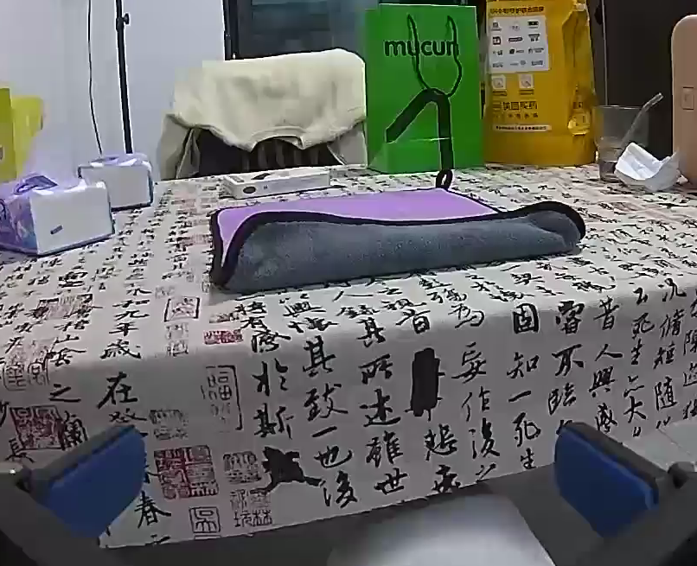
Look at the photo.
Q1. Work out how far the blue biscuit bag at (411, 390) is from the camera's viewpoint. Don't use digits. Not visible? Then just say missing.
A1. missing

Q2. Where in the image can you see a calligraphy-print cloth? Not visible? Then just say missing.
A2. (321, 352)

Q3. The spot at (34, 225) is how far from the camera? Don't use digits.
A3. fifty-seven centimetres

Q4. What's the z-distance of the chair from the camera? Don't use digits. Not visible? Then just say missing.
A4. one hundred seventy-eight centimetres

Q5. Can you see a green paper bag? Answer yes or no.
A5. yes

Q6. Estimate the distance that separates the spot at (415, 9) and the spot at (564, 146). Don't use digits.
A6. thirty-three centimetres

